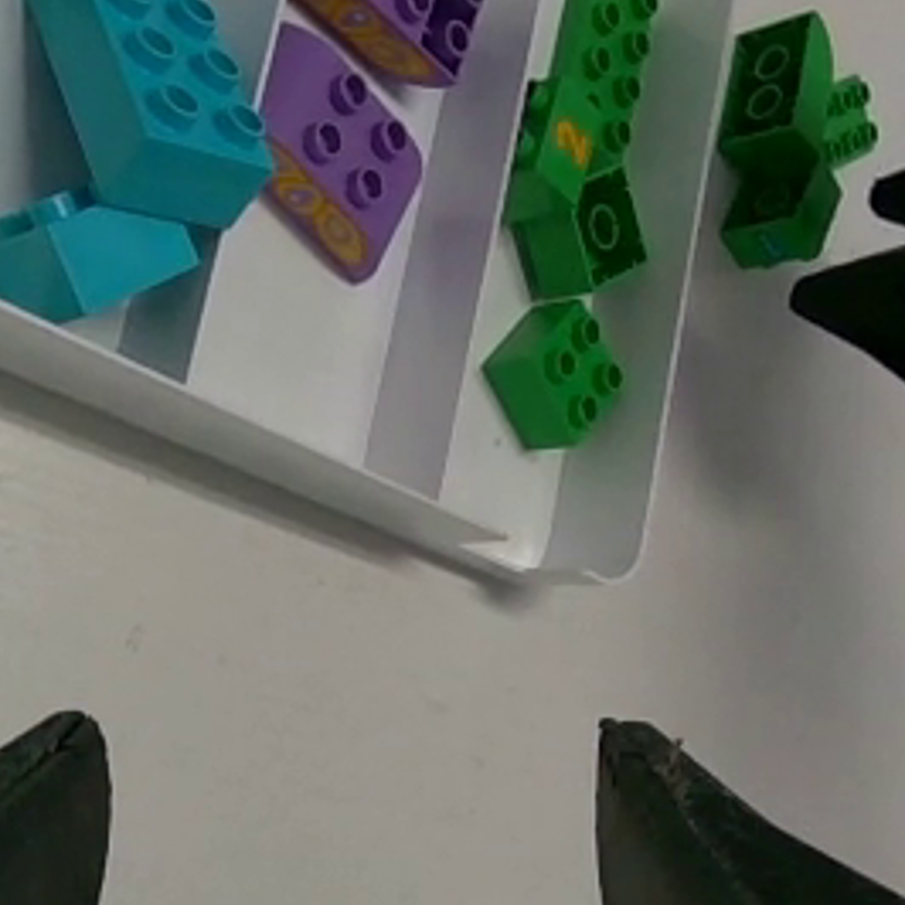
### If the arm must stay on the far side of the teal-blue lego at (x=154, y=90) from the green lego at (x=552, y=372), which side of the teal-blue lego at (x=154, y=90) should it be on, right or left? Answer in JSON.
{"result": "left"}

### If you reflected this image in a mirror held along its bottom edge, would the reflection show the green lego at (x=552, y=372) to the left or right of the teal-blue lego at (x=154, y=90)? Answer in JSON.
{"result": "right"}

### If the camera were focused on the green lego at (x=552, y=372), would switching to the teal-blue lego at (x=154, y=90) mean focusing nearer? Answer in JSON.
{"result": "yes"}

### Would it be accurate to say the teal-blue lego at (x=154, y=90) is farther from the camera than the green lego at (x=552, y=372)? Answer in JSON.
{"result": "no"}

